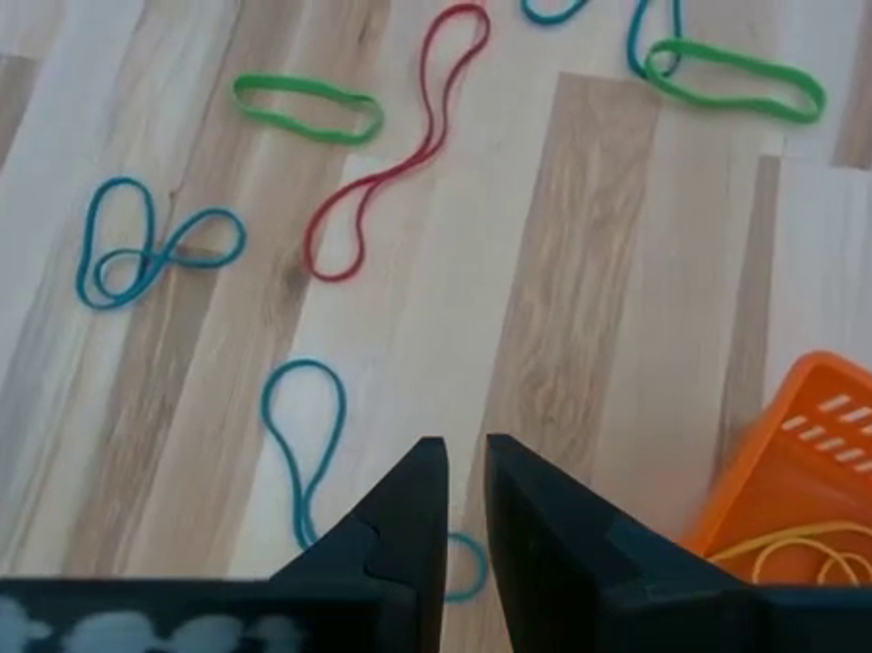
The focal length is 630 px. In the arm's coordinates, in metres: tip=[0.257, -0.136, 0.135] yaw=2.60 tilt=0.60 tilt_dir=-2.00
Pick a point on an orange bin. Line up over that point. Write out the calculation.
Orange bin: at (855, 456)
Spot straight below the gripper: (468, 492)
Gap right in the picture ~ 0.137 m
Gap up in the picture ~ 0.010 m
Picture right, in the arm's axes = (cos(yaw), sin(yaw)) = (cos(2.60), sin(2.60)) = (-0.857, 0.516)
Picture up, in the arm's axes = (-sin(yaw), cos(yaw)) = (-0.516, -0.857)
Move = gap right * picture right + gap up * picture up = 0.137 * (-0.857, 0.516) + 0.010 * (-0.516, -0.857) = (-0.123, 0.062) m
New position = tip + move = (0.257, -0.136) + (-0.123, 0.062) = (0.134, -0.074) m
Length of the move = sqrt((-0.123)**2 + 0.062**2) = 0.138 m
Lined up before moving (within 0.02 m)? 0.138 >= 0.02, so no
